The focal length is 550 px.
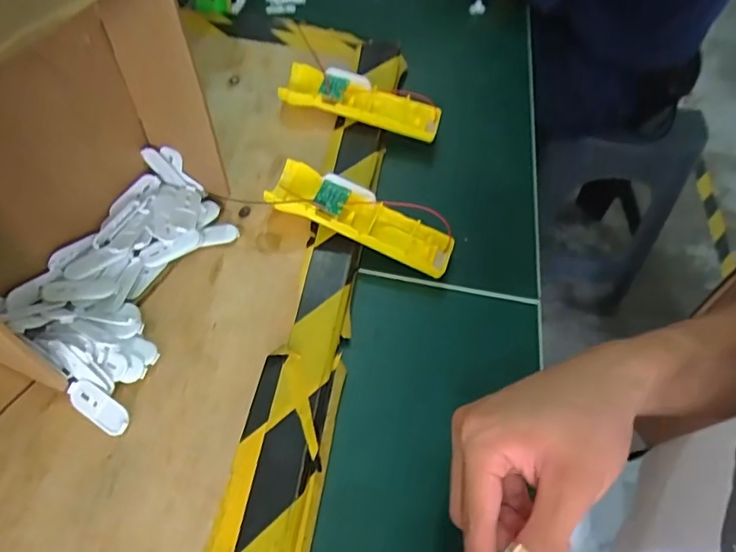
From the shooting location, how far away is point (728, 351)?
34.7 cm

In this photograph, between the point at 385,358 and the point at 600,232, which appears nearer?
the point at 385,358

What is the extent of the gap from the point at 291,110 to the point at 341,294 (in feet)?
0.742

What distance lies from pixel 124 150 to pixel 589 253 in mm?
1398

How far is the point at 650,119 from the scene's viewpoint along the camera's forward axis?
1.117m

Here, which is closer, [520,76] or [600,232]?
[520,76]

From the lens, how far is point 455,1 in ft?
2.501

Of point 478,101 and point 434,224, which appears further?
point 478,101

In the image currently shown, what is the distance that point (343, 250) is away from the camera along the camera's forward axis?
0.456 meters

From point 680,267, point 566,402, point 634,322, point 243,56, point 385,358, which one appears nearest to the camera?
point 566,402

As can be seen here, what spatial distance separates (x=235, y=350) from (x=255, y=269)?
0.076 meters

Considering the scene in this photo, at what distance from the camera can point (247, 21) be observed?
63.3cm

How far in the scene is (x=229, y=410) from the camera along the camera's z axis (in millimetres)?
369

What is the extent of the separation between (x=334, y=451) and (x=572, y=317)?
113.6 centimetres

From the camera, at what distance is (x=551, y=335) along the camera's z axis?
4.289 feet

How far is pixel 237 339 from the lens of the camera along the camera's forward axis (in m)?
0.399

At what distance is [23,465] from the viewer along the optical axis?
338 millimetres

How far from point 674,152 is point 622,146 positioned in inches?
6.52

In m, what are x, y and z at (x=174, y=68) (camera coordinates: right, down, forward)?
(-0.135, -0.145, 0.381)

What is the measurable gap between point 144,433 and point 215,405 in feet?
0.155

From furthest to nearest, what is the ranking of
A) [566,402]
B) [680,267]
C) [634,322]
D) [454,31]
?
[680,267] → [634,322] → [454,31] → [566,402]

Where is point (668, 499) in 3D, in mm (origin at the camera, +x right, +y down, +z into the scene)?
(178, 133, 324)

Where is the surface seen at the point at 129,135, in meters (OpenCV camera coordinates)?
(-0.192, -0.114, 0.439)
